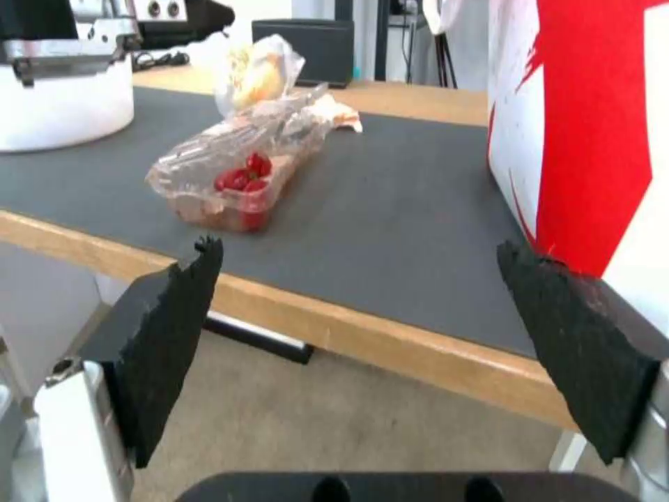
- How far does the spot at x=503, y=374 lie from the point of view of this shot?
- Maybe 18.3cm.
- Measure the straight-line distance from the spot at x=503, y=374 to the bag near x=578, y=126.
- Roughly 9.9cm.
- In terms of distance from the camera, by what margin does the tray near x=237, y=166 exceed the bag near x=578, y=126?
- Estimated 16.7cm.
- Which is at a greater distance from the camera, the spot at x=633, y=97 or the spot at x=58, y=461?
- the spot at x=633, y=97
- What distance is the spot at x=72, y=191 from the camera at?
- It's roughly 32.1cm from the lens.
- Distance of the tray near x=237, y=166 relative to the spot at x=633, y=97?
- Around 28.3cm.
